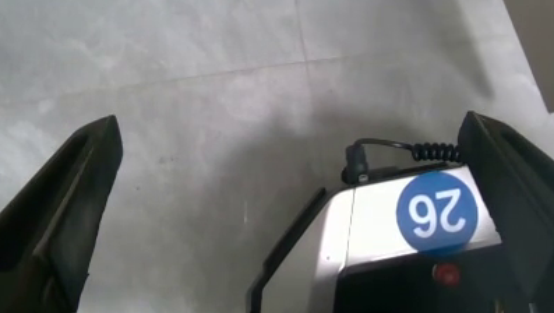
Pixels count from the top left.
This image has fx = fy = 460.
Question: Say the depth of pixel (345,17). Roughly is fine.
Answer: 76 cm

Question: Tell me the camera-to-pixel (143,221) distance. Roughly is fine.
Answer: 72 cm

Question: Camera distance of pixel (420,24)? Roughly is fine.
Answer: 78 cm

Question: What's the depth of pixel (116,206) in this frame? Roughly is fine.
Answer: 72 cm

